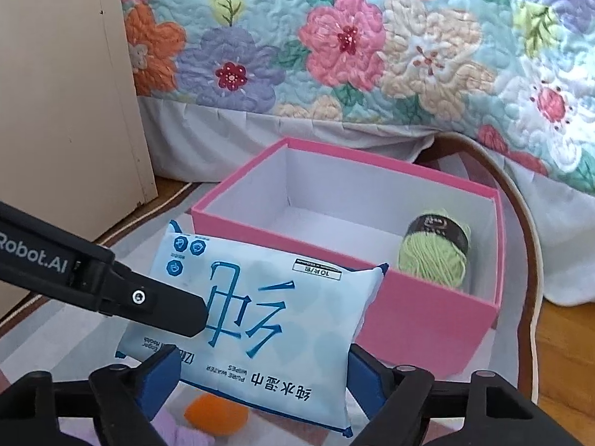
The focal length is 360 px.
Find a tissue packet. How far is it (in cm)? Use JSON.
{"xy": [285, 315], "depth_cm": 15.5}
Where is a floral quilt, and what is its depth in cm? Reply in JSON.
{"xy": [512, 41], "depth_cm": 26.6}
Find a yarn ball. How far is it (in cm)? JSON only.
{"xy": [428, 255], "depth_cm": 33.7}
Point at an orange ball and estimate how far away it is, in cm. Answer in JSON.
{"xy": [215, 416], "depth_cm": 26.7}
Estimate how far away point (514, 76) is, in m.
0.281
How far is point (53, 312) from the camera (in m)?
0.392
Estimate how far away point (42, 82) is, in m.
0.333
